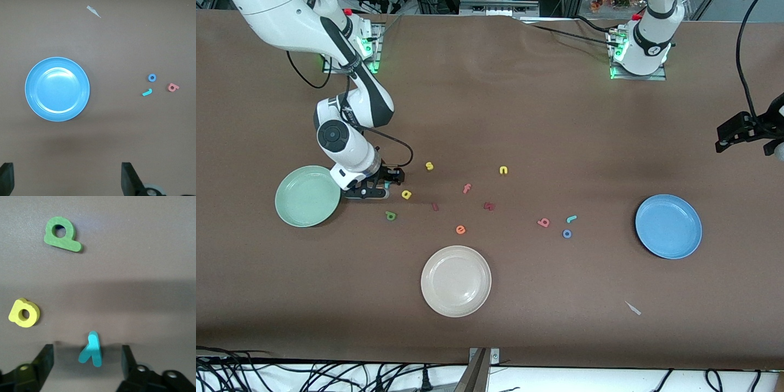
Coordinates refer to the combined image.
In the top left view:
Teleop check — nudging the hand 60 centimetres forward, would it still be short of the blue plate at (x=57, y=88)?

no

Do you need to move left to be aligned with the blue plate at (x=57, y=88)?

yes

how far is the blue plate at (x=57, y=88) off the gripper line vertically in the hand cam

up by 5.2 centimetres

